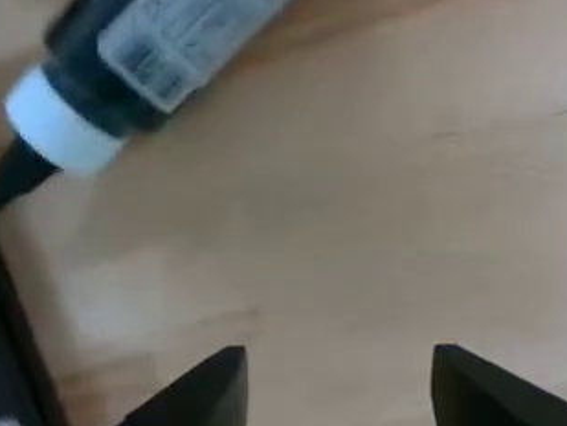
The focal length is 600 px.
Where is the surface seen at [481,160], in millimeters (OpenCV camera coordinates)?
(52, -14, 158)

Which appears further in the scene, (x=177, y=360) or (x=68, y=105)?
(x=177, y=360)

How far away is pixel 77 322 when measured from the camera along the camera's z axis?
17.6cm

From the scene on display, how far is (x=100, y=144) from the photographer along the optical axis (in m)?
0.139

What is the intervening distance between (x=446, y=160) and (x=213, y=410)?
0.107 m

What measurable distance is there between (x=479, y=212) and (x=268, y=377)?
7.6 cm

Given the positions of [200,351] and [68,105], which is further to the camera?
[200,351]

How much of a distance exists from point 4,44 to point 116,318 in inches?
3.22

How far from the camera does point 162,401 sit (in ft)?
0.254

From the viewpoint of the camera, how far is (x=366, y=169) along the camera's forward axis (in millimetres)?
161

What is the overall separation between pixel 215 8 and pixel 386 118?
0.055 meters

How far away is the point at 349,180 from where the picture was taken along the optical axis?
16.2cm

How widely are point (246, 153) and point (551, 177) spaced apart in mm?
81

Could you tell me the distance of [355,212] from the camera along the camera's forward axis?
0.536ft

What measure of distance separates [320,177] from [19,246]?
0.295 feet

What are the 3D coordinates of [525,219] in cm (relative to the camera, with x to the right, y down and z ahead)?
(6.5, 0.2, 15.9)

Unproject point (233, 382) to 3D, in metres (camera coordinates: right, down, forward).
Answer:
(-0.007, 0.025, 0.086)

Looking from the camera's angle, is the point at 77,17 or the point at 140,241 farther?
the point at 140,241

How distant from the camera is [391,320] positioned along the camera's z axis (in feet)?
0.547

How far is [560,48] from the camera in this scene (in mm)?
152

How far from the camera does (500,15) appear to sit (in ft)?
0.501
